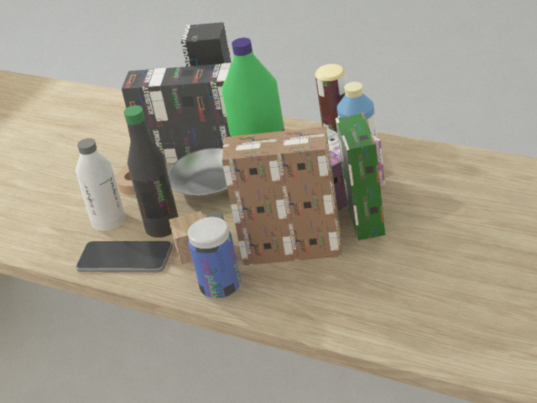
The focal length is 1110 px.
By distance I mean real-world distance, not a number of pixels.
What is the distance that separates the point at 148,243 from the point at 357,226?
34.5 centimetres

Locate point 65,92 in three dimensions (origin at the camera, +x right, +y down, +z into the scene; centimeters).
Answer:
(-41.7, -22.4, 229.1)

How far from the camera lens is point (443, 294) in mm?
1640

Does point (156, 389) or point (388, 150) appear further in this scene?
point (156, 389)

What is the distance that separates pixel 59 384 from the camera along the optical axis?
248.3 cm

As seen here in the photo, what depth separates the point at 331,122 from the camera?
6.481 feet

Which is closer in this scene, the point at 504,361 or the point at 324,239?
the point at 504,361

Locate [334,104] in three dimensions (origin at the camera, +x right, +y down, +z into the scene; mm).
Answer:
(115, -170, 1951)

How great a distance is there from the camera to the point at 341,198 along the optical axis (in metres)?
1.828

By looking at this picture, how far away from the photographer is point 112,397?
2427 mm

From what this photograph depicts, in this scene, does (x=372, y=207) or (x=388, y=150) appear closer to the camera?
(x=372, y=207)

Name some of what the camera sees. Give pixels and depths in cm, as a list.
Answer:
- phone [124, 256]: 181.0 cm

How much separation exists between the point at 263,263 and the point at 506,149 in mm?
1379

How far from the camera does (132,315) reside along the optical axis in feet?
8.649

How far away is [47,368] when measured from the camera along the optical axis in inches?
99.62

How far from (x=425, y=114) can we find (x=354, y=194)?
1481 mm

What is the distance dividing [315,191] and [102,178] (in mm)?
379

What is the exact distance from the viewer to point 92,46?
12.386 feet
